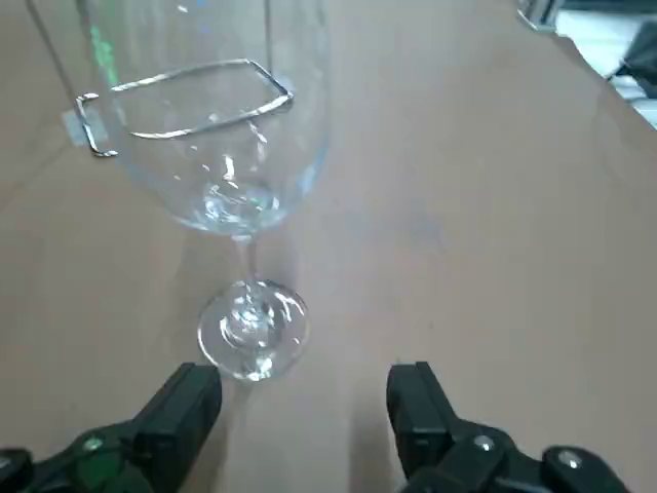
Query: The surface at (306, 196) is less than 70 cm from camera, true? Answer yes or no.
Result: Yes
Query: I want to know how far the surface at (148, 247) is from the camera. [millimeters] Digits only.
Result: 287
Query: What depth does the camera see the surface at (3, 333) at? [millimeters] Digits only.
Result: 234
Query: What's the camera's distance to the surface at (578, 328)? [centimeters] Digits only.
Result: 26.3
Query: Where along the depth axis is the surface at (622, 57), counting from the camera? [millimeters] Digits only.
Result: 611
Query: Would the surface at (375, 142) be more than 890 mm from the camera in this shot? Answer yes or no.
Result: No
